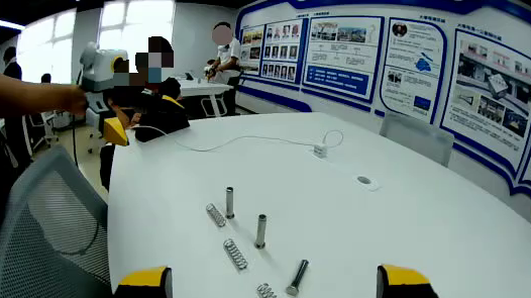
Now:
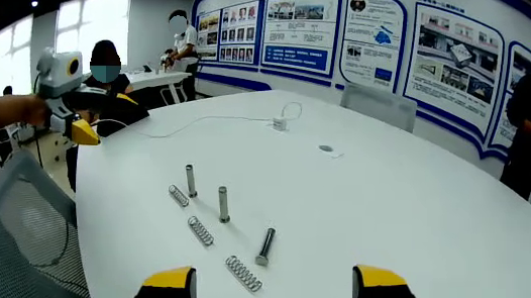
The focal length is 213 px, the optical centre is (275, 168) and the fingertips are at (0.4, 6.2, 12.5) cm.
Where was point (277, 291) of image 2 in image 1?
out of view
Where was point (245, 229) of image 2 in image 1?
[279, 258]
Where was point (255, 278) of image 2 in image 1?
out of view
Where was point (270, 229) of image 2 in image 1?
[303, 261]
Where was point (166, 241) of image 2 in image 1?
[199, 260]
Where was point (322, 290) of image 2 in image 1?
out of view
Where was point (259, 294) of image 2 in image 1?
out of view
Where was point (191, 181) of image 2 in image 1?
[230, 203]
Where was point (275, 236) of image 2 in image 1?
[308, 268]
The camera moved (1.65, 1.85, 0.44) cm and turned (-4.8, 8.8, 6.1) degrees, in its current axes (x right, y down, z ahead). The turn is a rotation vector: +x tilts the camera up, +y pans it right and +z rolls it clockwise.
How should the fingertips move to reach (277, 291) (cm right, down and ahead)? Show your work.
Match in image 1: out of view, so can't triangulate
Depth by eye ≈ 21.4 cm
Right of the camera ≈ 0.2 cm
Down from the camera ≈ 14.0 cm
Offset = (right, down, depth) - fingertips = (0.2, 14.0, 21.4) - (0.4, 6.2, 12.5) = (-0.2, 7.8, 8.9) cm
Between the fingers? no
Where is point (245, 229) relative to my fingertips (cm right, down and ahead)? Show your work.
Match in image 1: (279, 258)
Lens distortion: too large to triangulate
Depth by eye ≈ 29.5 cm
Right of the camera ≈ -4.2 cm
Down from the camera ≈ 8.8 cm
Offset = (right, down, depth) - fingertips = (-4.2, 8.8, 29.5) - (0.4, 6.2, 12.5) = (-4.6, 2.6, 17.0) cm
Between the fingers? no
